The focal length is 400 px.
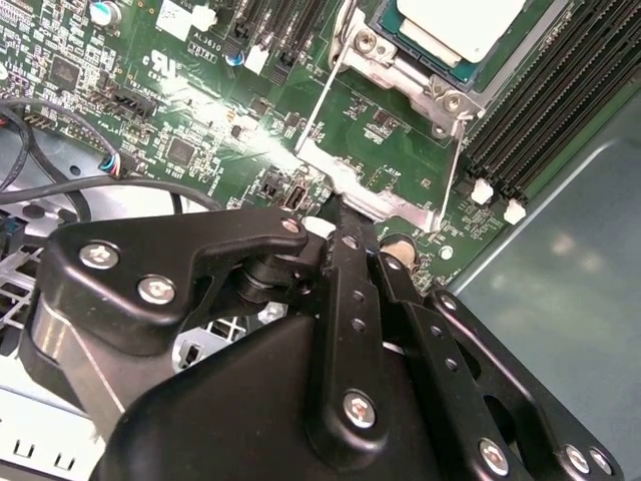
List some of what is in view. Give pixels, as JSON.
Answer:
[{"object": "cpu cover", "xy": [359, 185]}]

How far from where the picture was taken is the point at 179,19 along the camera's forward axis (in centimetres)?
16.3

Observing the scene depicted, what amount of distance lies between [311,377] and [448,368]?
3.2 cm

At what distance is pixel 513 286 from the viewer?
216mm

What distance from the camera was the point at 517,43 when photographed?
16.2 centimetres

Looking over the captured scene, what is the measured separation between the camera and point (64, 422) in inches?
6.87

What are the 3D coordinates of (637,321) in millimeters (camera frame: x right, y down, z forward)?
(186, 48, 230)

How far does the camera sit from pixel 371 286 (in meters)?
0.101

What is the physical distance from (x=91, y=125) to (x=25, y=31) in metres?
0.048

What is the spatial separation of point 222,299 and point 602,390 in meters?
0.282

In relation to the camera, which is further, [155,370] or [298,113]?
[298,113]

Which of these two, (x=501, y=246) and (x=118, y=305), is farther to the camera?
(x=501, y=246)

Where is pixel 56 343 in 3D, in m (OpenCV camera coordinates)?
(-0.046, 0.018, 0.068)

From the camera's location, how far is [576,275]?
8.26 inches

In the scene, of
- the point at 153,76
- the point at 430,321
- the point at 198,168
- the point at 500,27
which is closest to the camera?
the point at 430,321

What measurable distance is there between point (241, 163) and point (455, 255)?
12.4 cm

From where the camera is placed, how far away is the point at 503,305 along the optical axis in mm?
222

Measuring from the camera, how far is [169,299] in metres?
0.069
